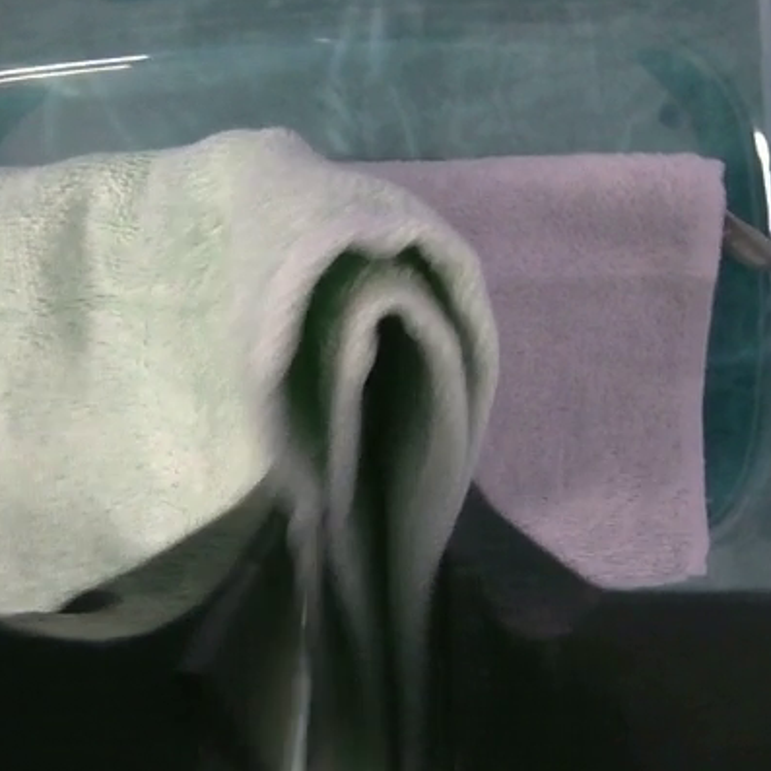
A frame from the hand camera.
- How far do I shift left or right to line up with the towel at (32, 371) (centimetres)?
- left 9 cm
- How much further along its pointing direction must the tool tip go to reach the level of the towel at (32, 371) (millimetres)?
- 41 mm
